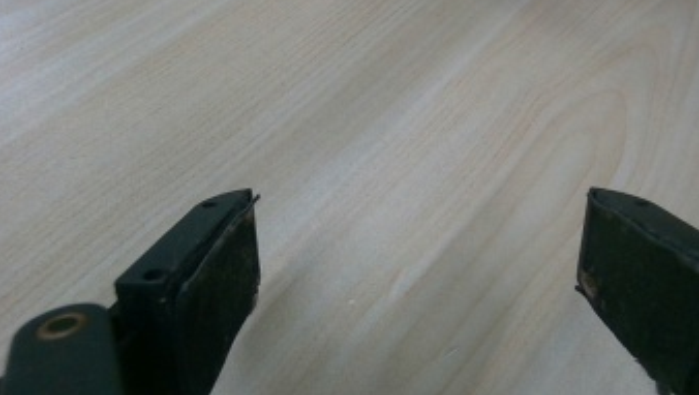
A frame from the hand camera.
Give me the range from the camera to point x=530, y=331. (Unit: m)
approximately 0.115 m

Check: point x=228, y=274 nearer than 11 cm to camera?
yes

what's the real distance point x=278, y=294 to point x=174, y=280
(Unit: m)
approximately 0.054 m

